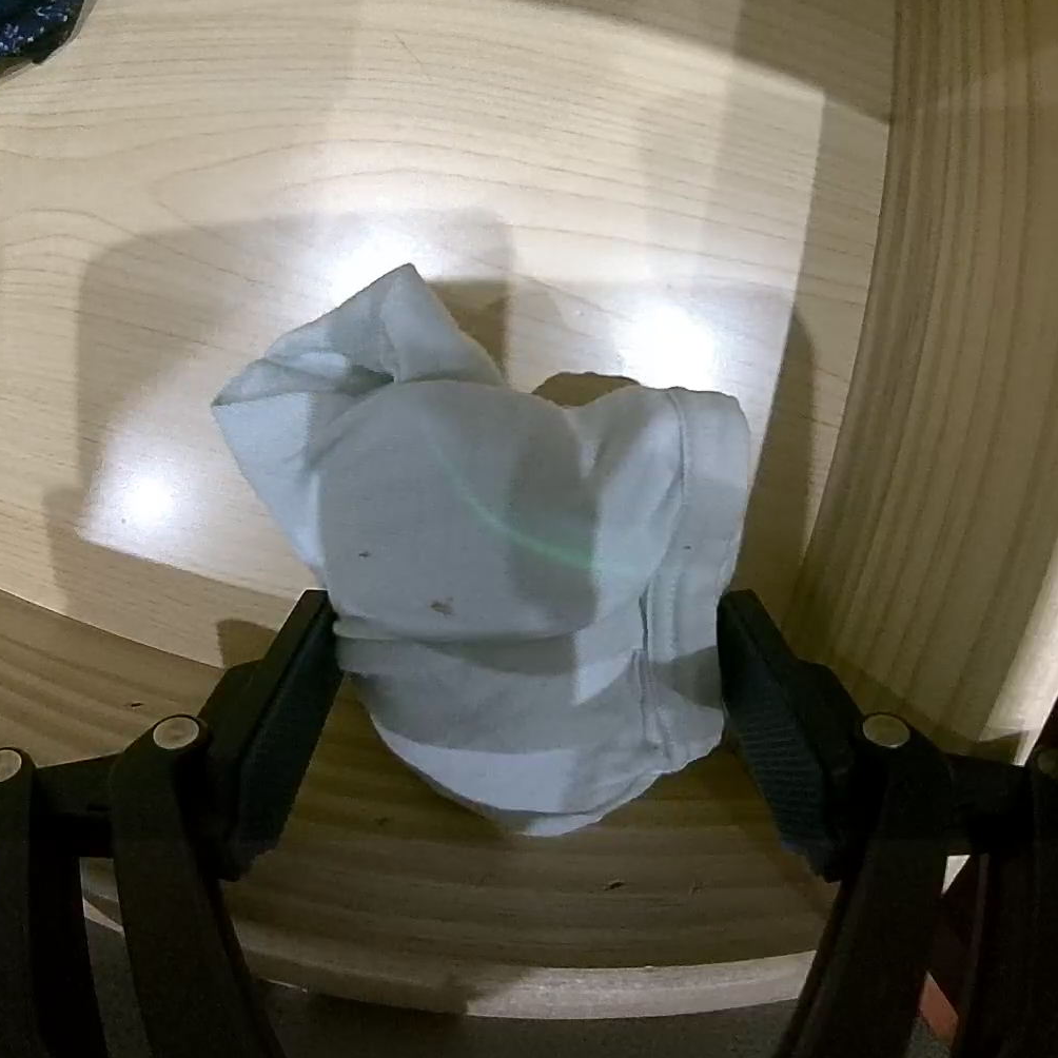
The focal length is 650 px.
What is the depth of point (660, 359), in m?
0.131
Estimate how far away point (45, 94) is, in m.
0.112
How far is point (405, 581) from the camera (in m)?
0.098
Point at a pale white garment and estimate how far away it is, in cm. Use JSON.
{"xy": [525, 567], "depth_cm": 9.5}
